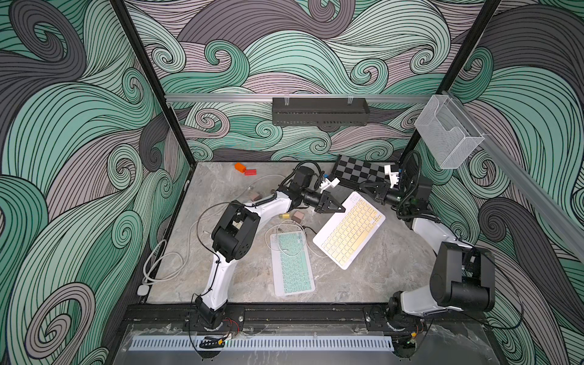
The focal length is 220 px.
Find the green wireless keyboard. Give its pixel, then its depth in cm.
(293, 273), 85.0 cm
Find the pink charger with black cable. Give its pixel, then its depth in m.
(297, 217), 0.993 m
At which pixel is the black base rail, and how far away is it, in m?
(459, 318), 0.762 m
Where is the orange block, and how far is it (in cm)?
(238, 166), 121.0 cm
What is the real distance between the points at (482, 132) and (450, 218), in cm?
36.9
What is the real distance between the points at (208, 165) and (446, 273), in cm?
112.7
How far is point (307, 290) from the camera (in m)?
0.812
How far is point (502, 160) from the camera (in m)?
0.674
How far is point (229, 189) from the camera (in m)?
1.122
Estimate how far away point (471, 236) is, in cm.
82.2
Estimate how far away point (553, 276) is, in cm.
56.7
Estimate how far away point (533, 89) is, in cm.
61.3
